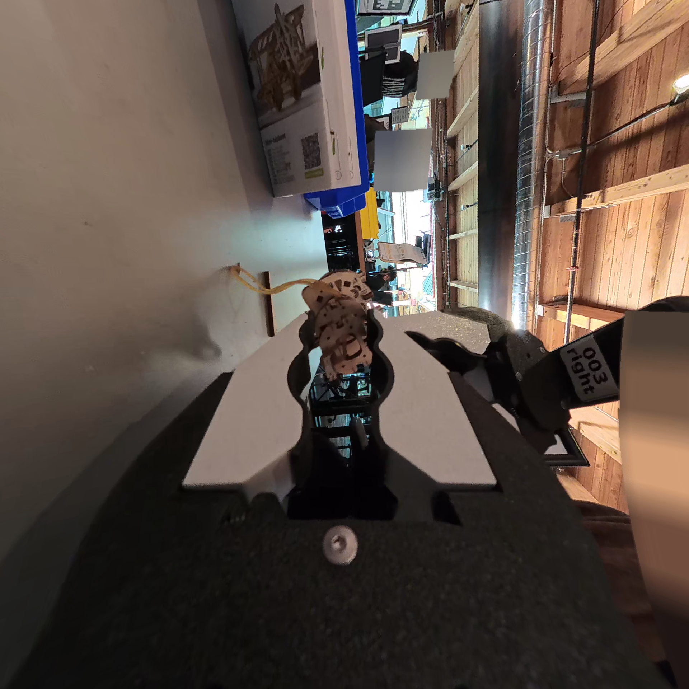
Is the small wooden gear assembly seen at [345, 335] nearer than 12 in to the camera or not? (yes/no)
Yes.
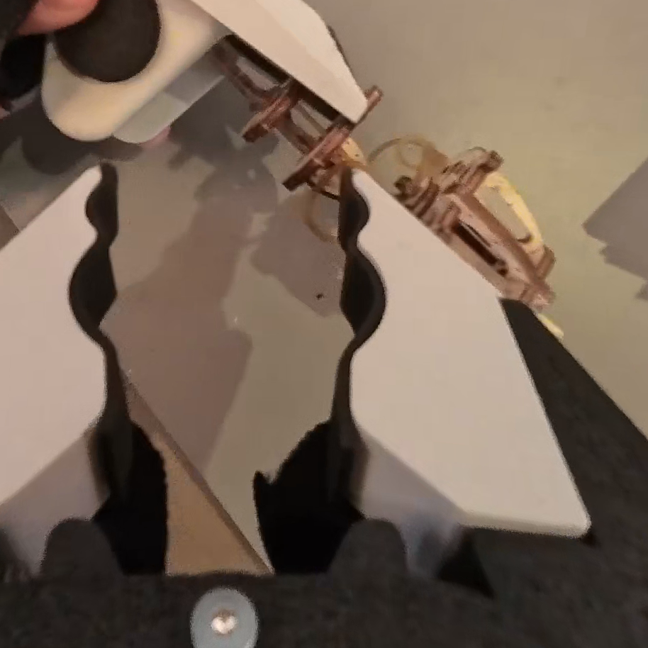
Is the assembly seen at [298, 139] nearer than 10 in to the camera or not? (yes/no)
Yes.
